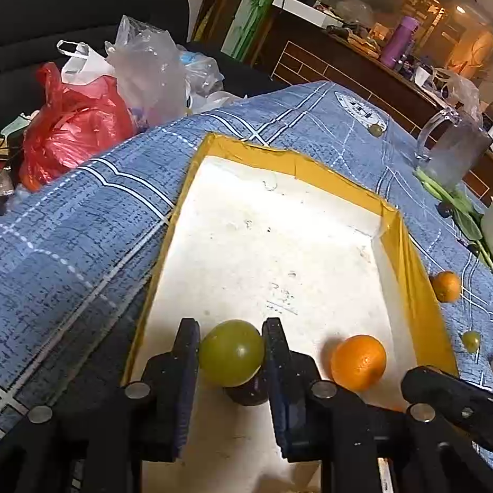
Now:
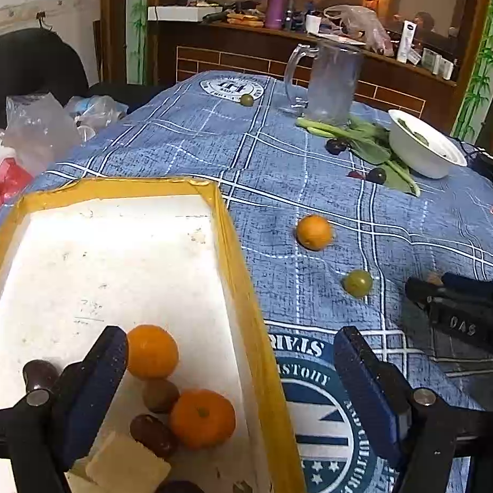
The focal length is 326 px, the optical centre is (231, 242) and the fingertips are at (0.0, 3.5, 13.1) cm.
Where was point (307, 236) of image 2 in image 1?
[445, 289]
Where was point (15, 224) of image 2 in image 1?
[197, 162]
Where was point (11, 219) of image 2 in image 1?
[196, 155]
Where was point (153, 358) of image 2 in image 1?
[375, 373]
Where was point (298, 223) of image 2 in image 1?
[439, 274]
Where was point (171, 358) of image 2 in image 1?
[378, 377]
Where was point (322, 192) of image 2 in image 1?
[444, 250]
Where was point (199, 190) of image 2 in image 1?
[383, 213]
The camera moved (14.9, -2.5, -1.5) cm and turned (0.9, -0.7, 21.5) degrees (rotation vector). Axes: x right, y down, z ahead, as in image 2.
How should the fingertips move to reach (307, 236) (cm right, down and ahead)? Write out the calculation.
Match in image 1: (445, 289)
Lens distortion: too large to triangulate
Depth ≈ 27.9 cm
Right of the camera ≈ 6.7 cm
Down from the camera ≈ -0.5 cm
Offset = (right, down, depth) - fingertips = (6.7, -0.5, 27.9) - (0.0, 3.5, 13.1) = (6.7, -4.0, 14.8) cm
Between the fingers? no
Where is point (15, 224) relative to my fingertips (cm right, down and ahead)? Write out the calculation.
Match in image 1: (197, 162)
Lens distortion: too large to triangulate
Depth ≈ 23.9 cm
Right of the camera ≈ -18.9 cm
Down from the camera ≈ -1.6 cm
Offset = (right, down, depth) - fingertips = (-18.9, -1.6, 23.9) - (0.0, 3.5, 13.1) = (-18.9, -5.1, 10.8) cm
Between the fingers? no
